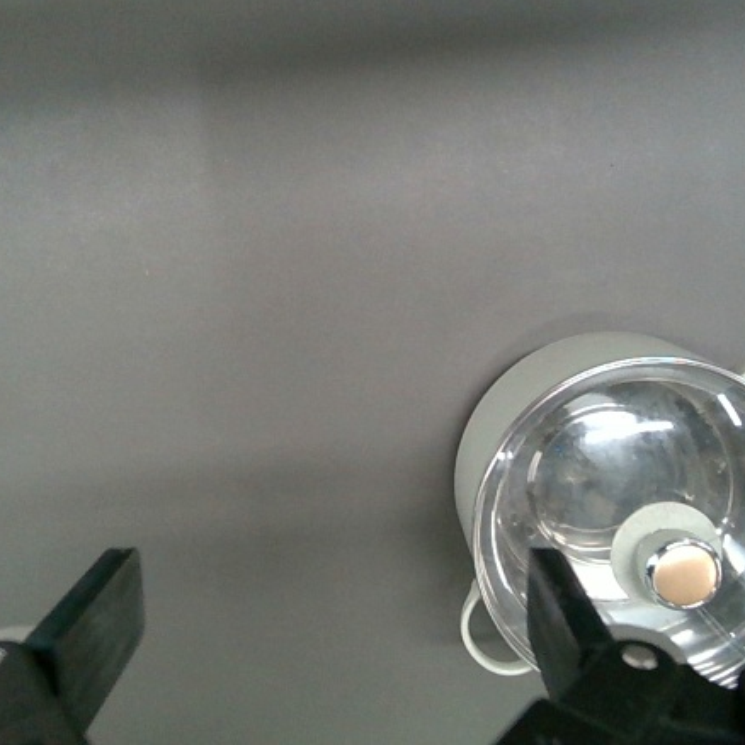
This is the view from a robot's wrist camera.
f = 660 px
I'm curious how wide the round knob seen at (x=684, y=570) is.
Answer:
I'd estimate 4.1 cm.
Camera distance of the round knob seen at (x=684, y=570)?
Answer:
Maybe 38.4 cm.
